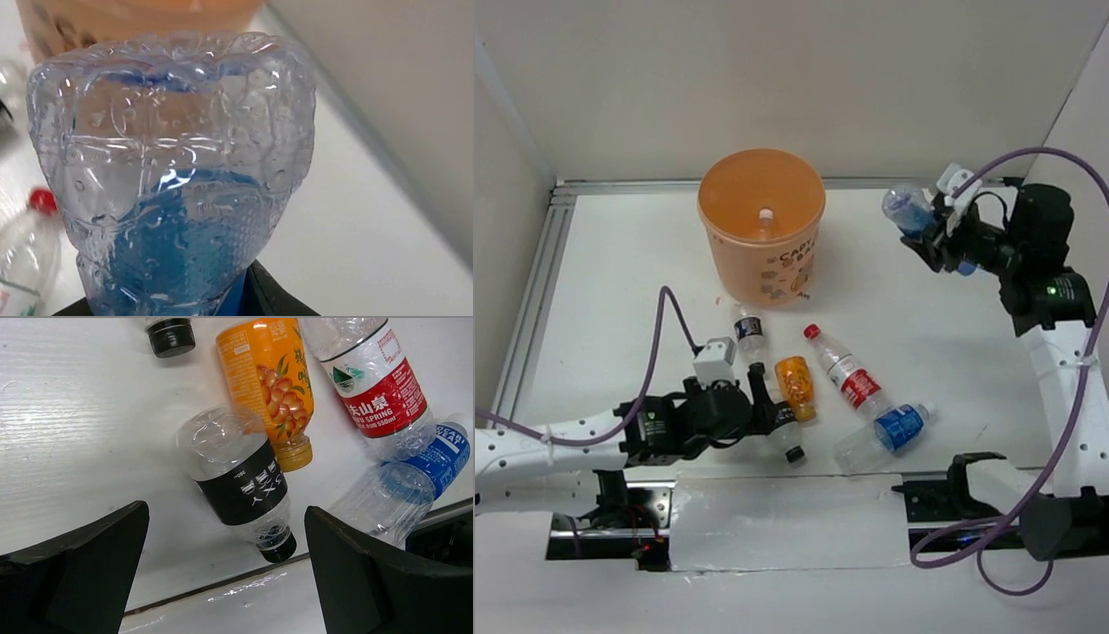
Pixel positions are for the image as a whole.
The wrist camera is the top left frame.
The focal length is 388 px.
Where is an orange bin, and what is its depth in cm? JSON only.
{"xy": [135, 10], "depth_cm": 25.2}
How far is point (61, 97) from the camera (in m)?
0.077
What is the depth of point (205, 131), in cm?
7.7
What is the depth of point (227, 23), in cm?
28.2
